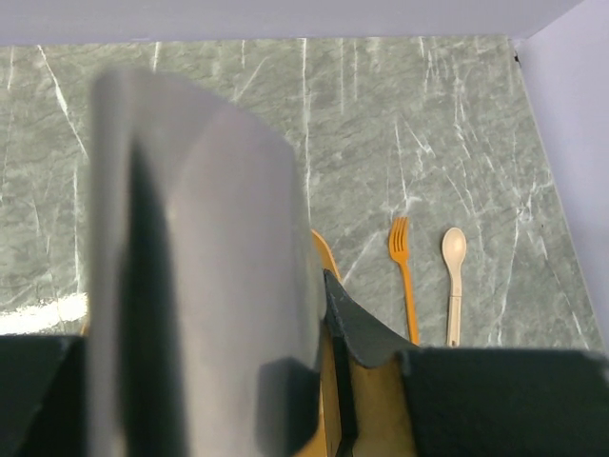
From the camera's point of view, is the spot at column 297, row 89 more than 20 centimetres away? Write 1 for yes and 0 for no.
Answer:
1
The spot at column 290, row 63 closer than the spot at column 40, row 285? Write 1 for yes and 0 for no.
Answer:
0
Give the 3D distance separating the spot at column 290, row 63 and the spot at column 40, row 285. Spell it out.
Answer:
thirty centimetres
What is the distance between the camera and the spot at column 81, row 54? Spell it out.
Answer:
thirty-one centimetres
Find the depth of the spot at column 569, row 176. Spell it out.
Answer:
fifty-three centimetres
The spot at column 414, row 199 — depth? Spell it out.
Answer:
forty-two centimetres
Give me the depth of the spot at column 421, row 267. Spell it out.
Answer:
forty-one centimetres
Could you work out the distance between the spot at column 81, row 54 and the spot at column 569, row 176? Spell it out.
Answer:
sixty-one centimetres
